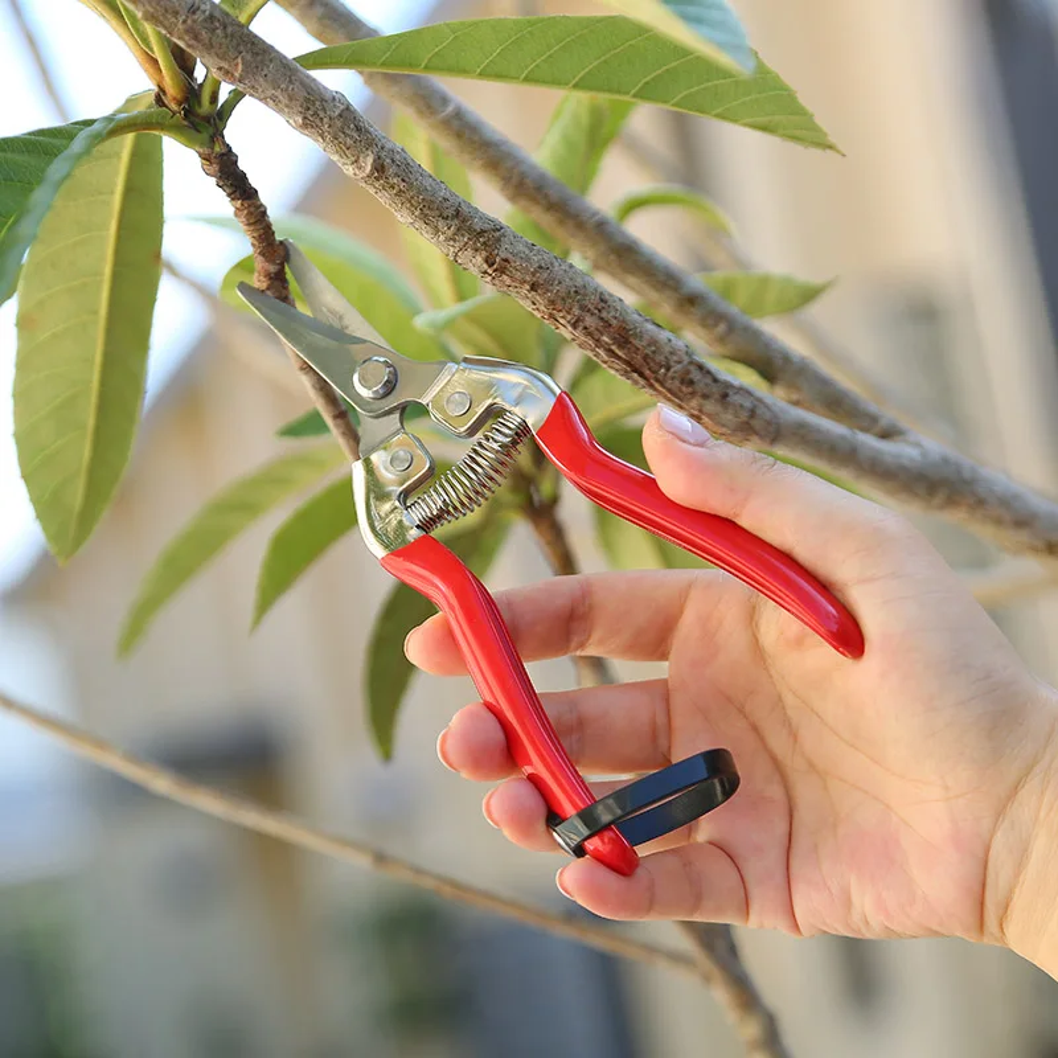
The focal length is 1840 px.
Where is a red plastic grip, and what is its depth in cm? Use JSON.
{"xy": [504, 685], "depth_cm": 44.8}
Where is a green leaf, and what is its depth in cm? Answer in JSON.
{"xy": [587, 66], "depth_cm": 40.4}
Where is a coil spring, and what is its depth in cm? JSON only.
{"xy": [471, 475], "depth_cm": 45.7}
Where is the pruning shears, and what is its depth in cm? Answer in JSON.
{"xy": [467, 487], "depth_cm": 45.6}
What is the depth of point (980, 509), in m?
0.492
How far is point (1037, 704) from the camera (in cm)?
44.9
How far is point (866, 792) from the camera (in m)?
0.467
